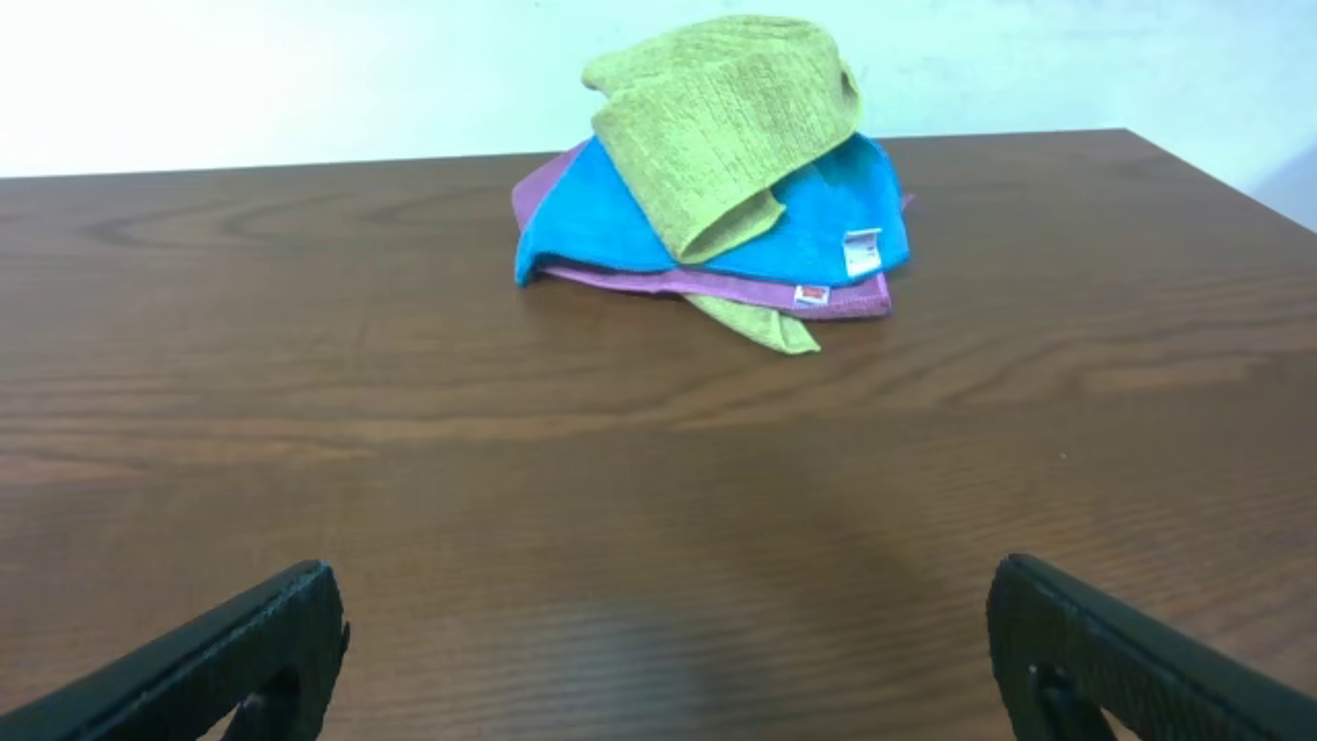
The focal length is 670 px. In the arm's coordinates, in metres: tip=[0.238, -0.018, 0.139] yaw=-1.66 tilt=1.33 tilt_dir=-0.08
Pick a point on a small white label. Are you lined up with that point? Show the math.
Small white label: pixel (861, 239)
Spot straight below the gripper: below the picture
Error right in the picture ~ 0.119 m
Error up in the picture ~ 0.304 m
Picture right, in the arm's axes = (cos(yaw), sin(yaw)) = (cos(-1.66), sin(-1.66)) = (-0.089, -0.996)
Picture up, in the arm's axes = (-sin(yaw), cos(yaw)) = (0.996, -0.089)
Move = error right * picture right + error up * picture up = 0.119 * (-0.089, -0.996) + 0.304 * (0.996, -0.089) = (0.292, -0.146) m
New position = tip + move = (0.238, -0.018) + (0.292, -0.146) = (0.530, -0.164) m
Length of the move = sqrt(0.292**2 + (-0.146)**2) = 0.326 m
Lined up (within 0.02 m)? 0.326 >= 0.02, so no
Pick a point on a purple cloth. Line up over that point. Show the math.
Purple cloth: pixel (861, 299)
Spot straight below the gripper: below the picture
Error right in the picture ~ 0.116 m
Error up in the picture ~ 0.273 m
Picture right, in the arm's axes = (cos(yaw), sin(yaw)) = (cos(-1.66), sin(-1.66)) = (-0.089, -0.996)
Picture up, in the arm's axes = (-sin(yaw), cos(yaw)) = (0.996, -0.089)
Move = error right * picture right + error up * picture up = 0.116 * (-0.089, -0.996) + 0.273 * (0.996, -0.089) = (0.262, -0.140) m
New position = tip + move = (0.238, -0.018) + (0.262, -0.140) = (0.500, -0.158) m
Length of the move = sqrt(0.262**2 + (-0.140)**2) = 0.297 m
Lined up already (within 0.02 m)? 0.297 >= 0.02, so no
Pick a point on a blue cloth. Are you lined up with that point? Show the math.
Blue cloth: pixel (838, 194)
Spot straight below the gripper: below the picture
Error right in the picture ~ 0.106 m
Error up in the picture ~ 0.319 m
Picture right, in the arm's axes = (cos(yaw), sin(yaw)) = (cos(-1.66), sin(-1.66)) = (-0.089, -0.996)
Picture up, in the arm's axes = (-sin(yaw), cos(yaw)) = (0.996, -0.089)
Move = error right * picture right + error up * picture up = 0.106 * (-0.089, -0.996) + 0.319 * (0.996, -0.089) = (0.308, -0.134) m
New position = tip + move = (0.238, -0.018) + (0.308, -0.134) = (0.546, -0.152) m
Length of the move = sqrt(0.308**2 + (-0.134)**2) = 0.336 m
Lined up (within 0.02 m)? 0.336 >= 0.02, so no
